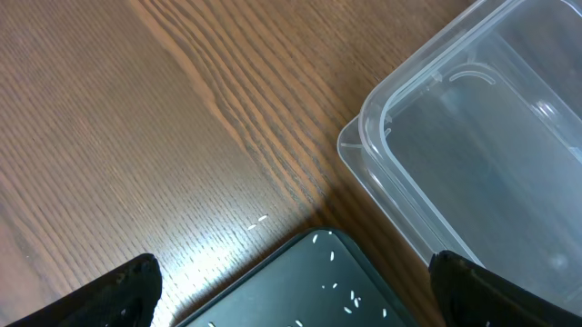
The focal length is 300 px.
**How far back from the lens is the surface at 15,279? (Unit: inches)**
9.3 inches

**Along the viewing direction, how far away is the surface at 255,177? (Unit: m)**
0.225 metres

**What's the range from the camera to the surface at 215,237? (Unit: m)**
0.225 metres

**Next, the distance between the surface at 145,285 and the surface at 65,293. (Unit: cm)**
20.8 centimetres

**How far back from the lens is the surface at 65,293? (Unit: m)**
0.231 metres

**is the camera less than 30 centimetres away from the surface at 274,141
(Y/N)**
Y

